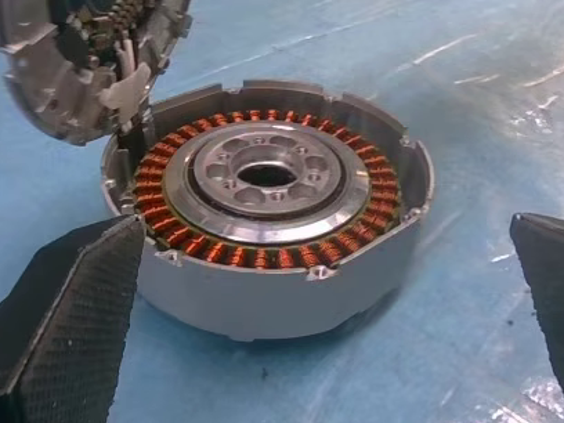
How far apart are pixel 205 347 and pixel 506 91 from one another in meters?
0.205

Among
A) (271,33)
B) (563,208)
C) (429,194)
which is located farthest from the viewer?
(271,33)

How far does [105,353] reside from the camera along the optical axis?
0.279 ft

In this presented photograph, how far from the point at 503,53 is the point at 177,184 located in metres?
0.235

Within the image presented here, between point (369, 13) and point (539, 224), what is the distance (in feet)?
0.964

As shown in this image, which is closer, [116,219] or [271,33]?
[116,219]

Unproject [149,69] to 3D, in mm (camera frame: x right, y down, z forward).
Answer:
(-41, -44, 164)

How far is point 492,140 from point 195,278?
160 millimetres

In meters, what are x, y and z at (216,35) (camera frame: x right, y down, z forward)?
(-0.039, -0.106, 0.320)

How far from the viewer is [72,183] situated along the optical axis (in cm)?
20.3

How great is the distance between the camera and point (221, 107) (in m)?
0.192

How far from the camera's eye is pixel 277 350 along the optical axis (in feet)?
0.481

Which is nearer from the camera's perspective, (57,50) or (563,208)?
(57,50)

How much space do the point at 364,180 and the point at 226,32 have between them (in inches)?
7.94

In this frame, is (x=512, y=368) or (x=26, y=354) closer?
(x=26, y=354)

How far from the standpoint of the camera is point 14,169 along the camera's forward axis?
8.23 inches

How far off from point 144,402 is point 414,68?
0.223 metres

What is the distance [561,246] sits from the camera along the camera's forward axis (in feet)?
0.290

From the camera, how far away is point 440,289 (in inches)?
6.52

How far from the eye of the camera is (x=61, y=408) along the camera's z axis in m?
0.069

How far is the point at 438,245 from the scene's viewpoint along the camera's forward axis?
0.181 m

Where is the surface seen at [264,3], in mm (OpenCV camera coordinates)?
(-12, -143, 366)

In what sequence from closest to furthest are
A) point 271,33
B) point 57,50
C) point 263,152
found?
point 57,50 → point 263,152 → point 271,33
